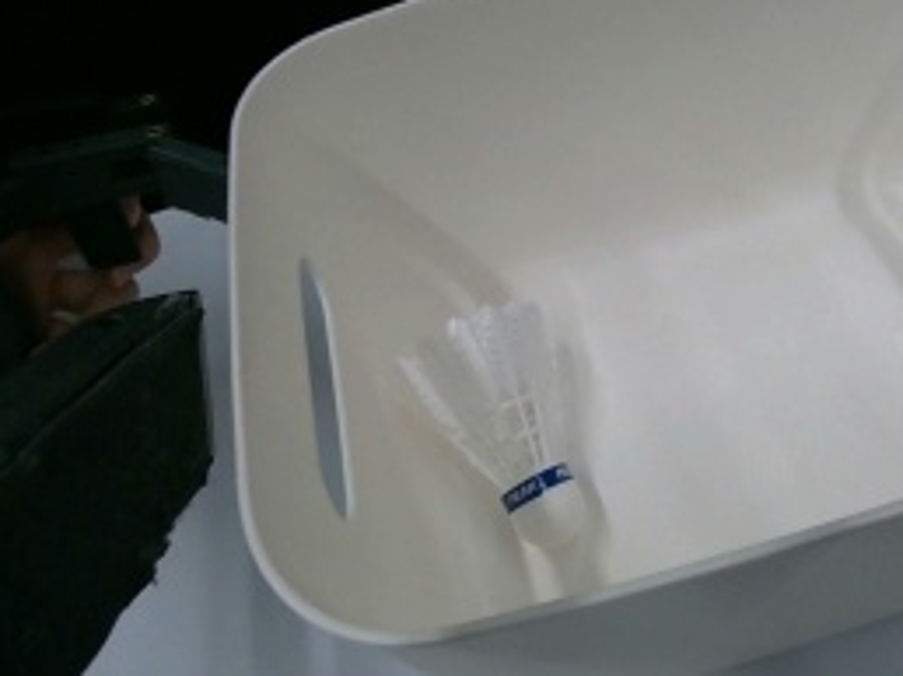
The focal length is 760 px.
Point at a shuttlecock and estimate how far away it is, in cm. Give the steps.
Pixel: (481, 373)
Edges: (463, 315), (525, 542)
Span in pixels = sqrt((525 - 463)^2 + (542 - 315)^2) = 235 px
Physical span ≈ 8.5 cm
Depth = focal length * physical span / span in pixels = 760 * 8.5 / 235 = 27.5 cm
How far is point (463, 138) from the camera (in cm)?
27.3
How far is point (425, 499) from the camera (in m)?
0.252
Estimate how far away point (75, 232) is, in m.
0.256
